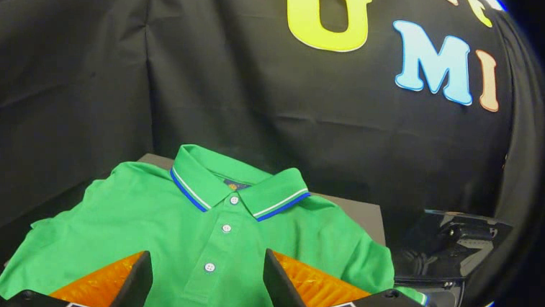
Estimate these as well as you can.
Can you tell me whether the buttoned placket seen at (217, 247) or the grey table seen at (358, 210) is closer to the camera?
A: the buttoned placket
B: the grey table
A
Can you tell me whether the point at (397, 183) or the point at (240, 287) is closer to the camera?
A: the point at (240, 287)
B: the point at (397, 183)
A
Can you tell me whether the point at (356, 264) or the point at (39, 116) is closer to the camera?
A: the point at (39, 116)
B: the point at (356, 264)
B
